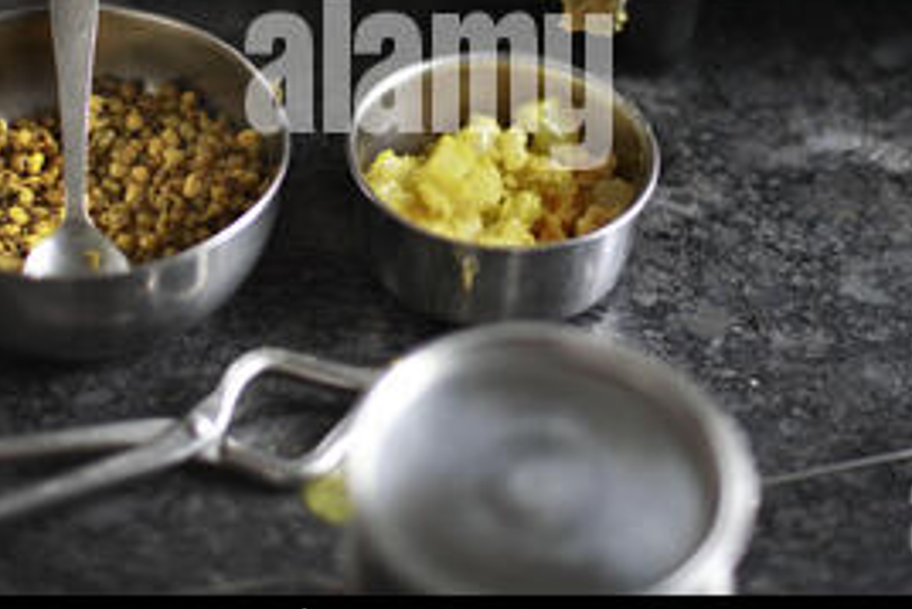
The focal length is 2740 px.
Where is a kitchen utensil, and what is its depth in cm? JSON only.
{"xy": [59, 488], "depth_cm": 77.8}
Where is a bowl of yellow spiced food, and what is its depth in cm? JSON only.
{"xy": [15, 188], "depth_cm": 87.6}
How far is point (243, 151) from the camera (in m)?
0.889
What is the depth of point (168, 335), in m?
0.841
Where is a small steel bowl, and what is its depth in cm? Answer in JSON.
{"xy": [28, 90], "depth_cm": 91.4}
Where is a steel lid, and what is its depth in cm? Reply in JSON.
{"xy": [546, 471], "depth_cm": 68.9}
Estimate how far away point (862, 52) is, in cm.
100.0
